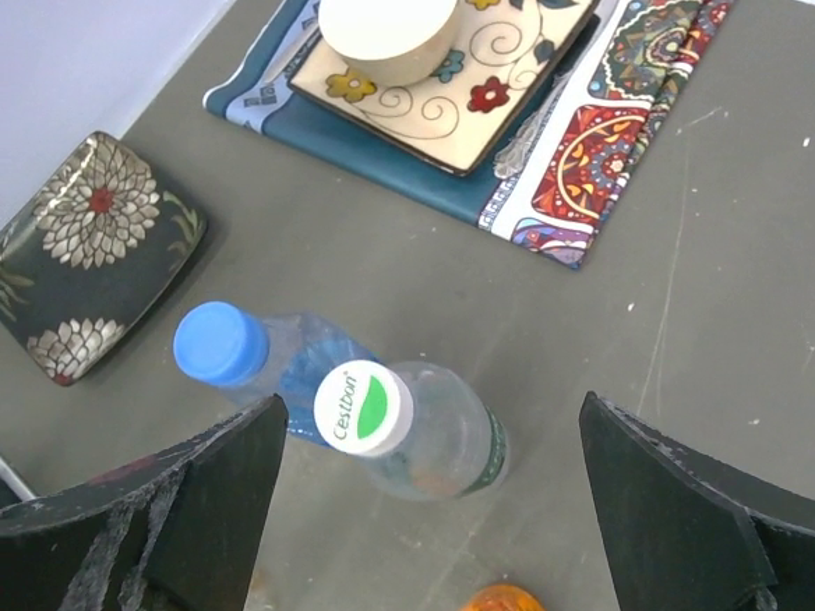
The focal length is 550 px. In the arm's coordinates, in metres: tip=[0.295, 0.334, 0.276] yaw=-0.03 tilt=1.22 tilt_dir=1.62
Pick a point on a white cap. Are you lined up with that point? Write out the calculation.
White cap: pixel (364, 402)
Where the gripper would land if lowered vertically: (491, 464)
Offset right in the picture ≈ -0.029 m
Offset up in the picture ≈ 0.009 m
Picture right, in the arm's axes = (cos(yaw), sin(yaw)) = (cos(-0.03), sin(-0.03)) = (1.000, -0.030)
Picture up, in the arm's axes = (-sin(yaw), cos(yaw)) = (0.030, 1.000)
Move = offset right · picture right + offset up · picture up = -0.029 · (1.000, -0.030) + 0.009 · (0.030, 1.000) = (-0.029, 0.010) m
New position = tip + move = (0.295, 0.334) + (-0.029, 0.010) = (0.266, 0.344) m
Length of the move = √((-0.029)² + 0.010²) = 0.031 m
Lined up (within 0.02 m)? 0.031 ≥ 0.02, so no
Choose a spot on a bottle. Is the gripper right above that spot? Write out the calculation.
Bottle: pixel (426, 440)
Where the gripper would land if lowered vertically: (491, 464)
Offset right in the picture ≈ -0.018 m
Offset up in the picture ≈ 0.002 m
Picture right, in the arm's axes = (cos(yaw), sin(yaw)) = (cos(-0.03), sin(-0.03)) = (1.000, -0.030)
Picture up, in the arm's axes = (-sin(yaw), cos(yaw)) = (0.030, 1.000)
Move = offset right · picture right + offset up · picture up = -0.018 · (1.000, -0.030) + 0.002 · (0.030, 1.000) = (-0.018, 0.003) m
New position = tip + move = (0.295, 0.334) + (-0.018, 0.003) = (0.277, 0.337) m
Length of the move = √((-0.018)² + 0.003²) = 0.018 m
Lined up (within 0.02 m)? 0.018 < 0.02, so yes
